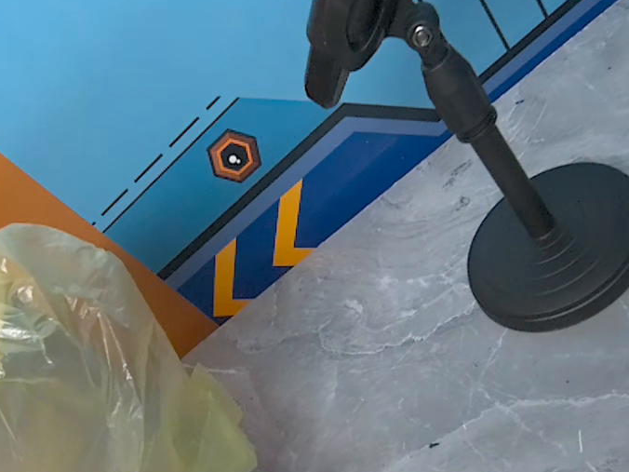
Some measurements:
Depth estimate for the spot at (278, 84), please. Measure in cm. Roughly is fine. 54 cm
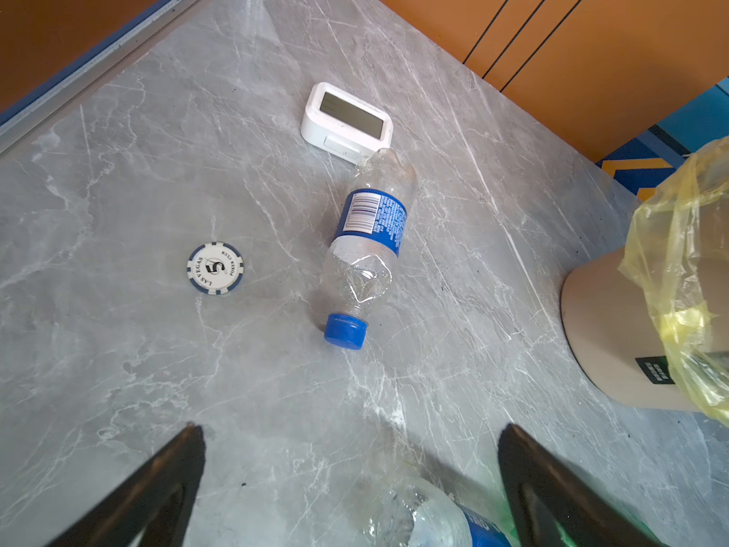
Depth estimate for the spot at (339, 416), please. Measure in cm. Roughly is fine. 24 cm
